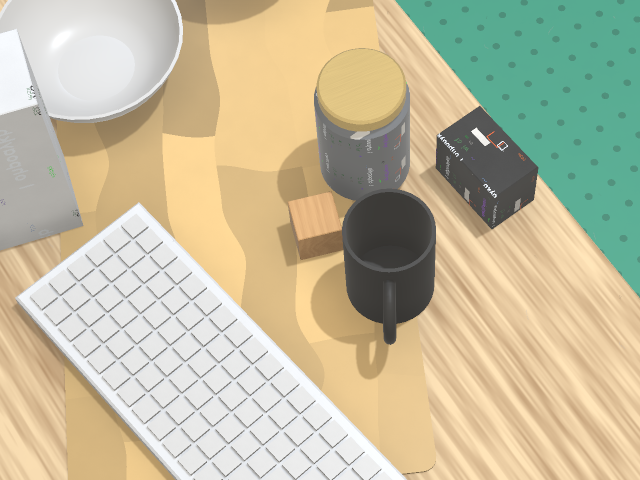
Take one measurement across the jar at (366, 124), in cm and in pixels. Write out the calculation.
True size ~ 7.4 cm
Endpoints: (316, 124), (409, 124)
Size in the image = 409 - 316 = 93 px
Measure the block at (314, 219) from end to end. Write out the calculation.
True size ~ 4.9 cm
Endpoints: (309, 197), (323, 254)
Size in the image = sqrt((323 - 309)**2 + (254 - 197)**2) = 59 px
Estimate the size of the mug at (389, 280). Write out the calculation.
True size ~ 12.0 cm
Endpoints: (389, 189), (389, 344)
Size in the image = 344 - 189 = 155 px
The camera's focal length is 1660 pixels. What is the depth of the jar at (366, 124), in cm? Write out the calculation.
Distance = focal length * true size / size in the image = 1660 * 7.4 / 93 = 132.1 cm
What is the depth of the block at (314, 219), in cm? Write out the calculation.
Distance = focal length * true size / size in the image = 1660 * 4.9 / 59 = 137.9 cm
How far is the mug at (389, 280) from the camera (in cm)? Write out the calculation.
Distance = focal length * true size / size in the image = 1660 * 12.0 / 155 = 128.5 cm
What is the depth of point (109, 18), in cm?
148.1
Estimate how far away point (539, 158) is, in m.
2.175
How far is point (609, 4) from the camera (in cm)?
228.0
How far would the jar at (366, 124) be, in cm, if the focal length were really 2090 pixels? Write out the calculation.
Distance = focal length * true size / size in the image = 2090 * 7.4 / 93 = 166.3 cm
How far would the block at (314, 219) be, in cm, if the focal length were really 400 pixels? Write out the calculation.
Distance = focal length * true size / size in the image = 400 * 4.9 / 59 = 33.2 cm
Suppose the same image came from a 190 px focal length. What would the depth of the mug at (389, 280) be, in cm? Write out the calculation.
Distance = focal length * true size / size in the image = 190 * 12.0 / 155 = 14.7 cm
